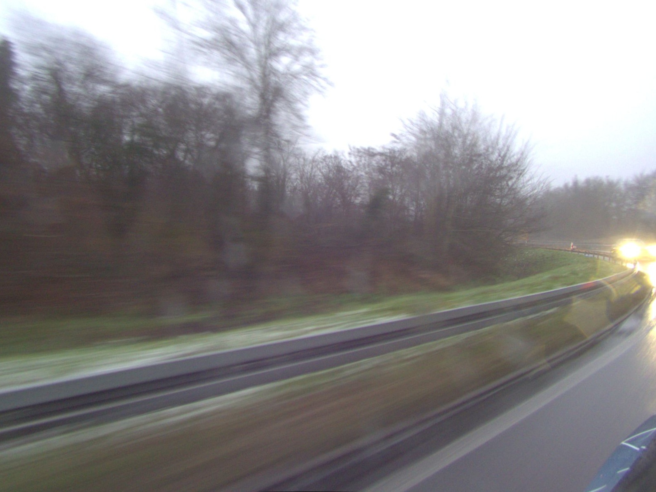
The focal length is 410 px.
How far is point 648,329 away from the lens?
7521 mm

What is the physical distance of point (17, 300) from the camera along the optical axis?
27.0ft

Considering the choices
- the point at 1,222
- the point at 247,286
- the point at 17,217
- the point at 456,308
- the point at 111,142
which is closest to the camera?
the point at 456,308

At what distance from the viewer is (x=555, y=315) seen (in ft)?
24.7

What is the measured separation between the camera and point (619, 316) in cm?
842

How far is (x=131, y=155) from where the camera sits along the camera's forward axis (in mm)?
14832

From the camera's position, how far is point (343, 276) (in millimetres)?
14652

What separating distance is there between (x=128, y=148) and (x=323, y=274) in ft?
27.8

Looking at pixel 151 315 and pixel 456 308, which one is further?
pixel 151 315

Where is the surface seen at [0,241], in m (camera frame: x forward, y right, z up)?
(8.25, -6.91, 0.09)

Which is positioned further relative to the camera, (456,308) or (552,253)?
(552,253)

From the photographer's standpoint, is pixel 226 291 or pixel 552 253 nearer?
pixel 226 291

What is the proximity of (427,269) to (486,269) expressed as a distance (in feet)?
30.4

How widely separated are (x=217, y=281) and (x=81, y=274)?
15.1 feet

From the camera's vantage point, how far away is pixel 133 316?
360 inches

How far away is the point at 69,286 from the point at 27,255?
3.40ft

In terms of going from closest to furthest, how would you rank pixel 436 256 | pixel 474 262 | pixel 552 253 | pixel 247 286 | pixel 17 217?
pixel 17 217, pixel 247 286, pixel 436 256, pixel 474 262, pixel 552 253

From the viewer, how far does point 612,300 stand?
9884mm

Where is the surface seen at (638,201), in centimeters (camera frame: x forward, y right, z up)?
(7922, 5820, 815)

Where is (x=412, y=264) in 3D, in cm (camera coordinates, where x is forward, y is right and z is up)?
(1782, 363, -76)

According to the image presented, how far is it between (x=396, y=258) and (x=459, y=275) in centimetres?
384

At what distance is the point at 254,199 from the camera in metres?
15.0

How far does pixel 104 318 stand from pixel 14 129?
580 cm
